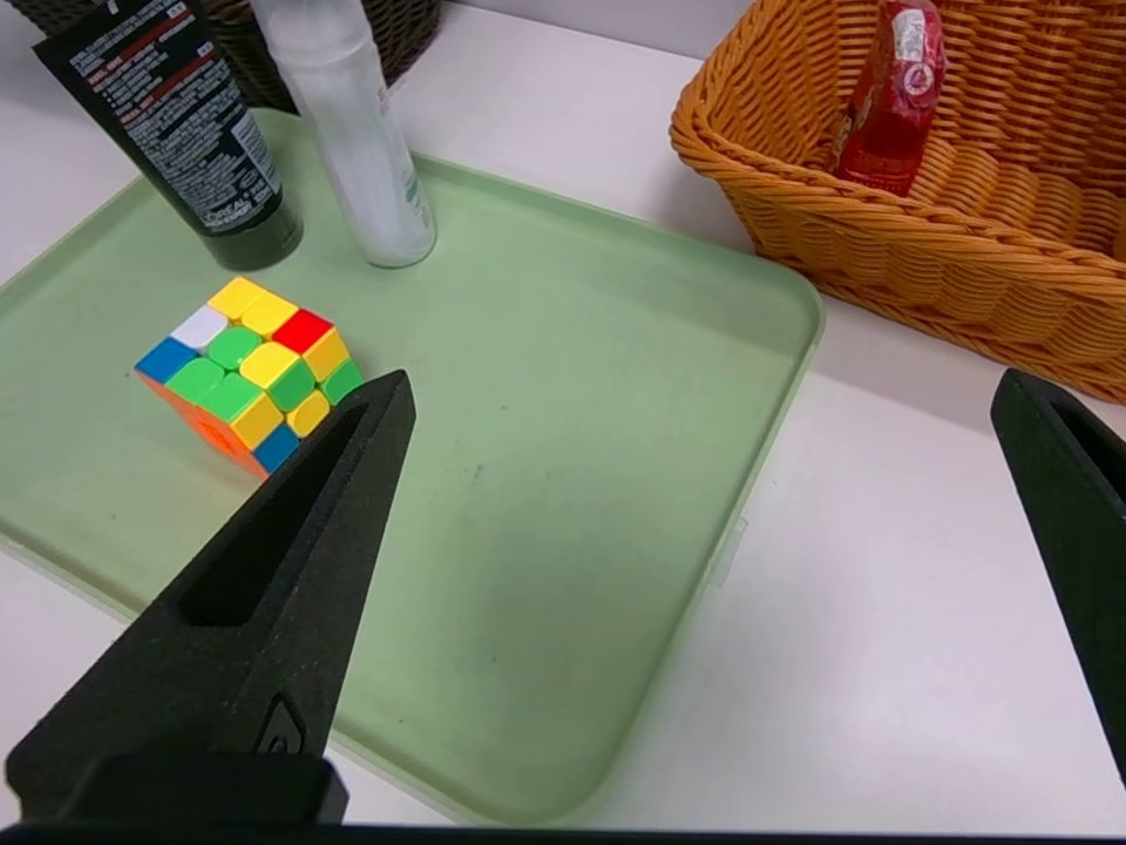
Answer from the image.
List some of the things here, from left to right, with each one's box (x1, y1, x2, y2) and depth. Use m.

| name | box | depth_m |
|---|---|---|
| black cosmetic tube | [34, 0, 303, 272] | 0.321 |
| colorful puzzle cube | [135, 277, 362, 478] | 0.283 |
| white plastic bottle | [251, 0, 436, 268] | 0.291 |
| red snack package | [834, 0, 947, 196] | 0.325 |

